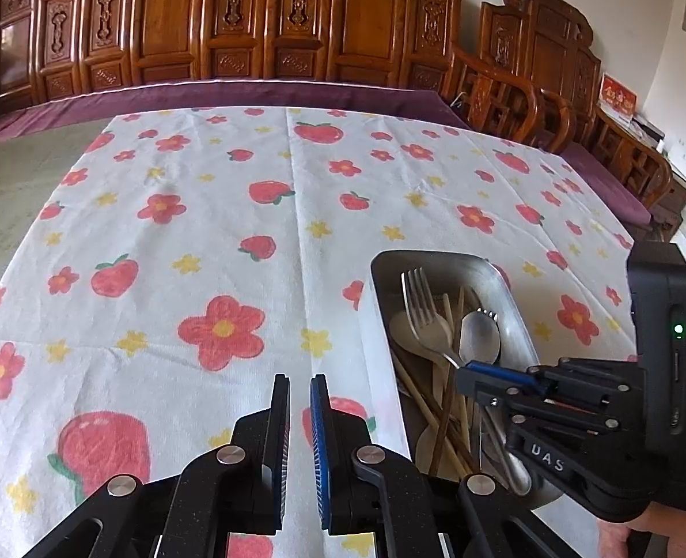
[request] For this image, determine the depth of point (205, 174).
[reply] 41.1 centimetres
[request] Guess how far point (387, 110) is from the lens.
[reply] 97.1 centimetres
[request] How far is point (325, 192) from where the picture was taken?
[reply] 41.8 centimetres
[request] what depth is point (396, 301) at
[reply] 31.3 centimetres
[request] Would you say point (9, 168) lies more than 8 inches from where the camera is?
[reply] yep
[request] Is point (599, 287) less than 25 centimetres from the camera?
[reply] nope
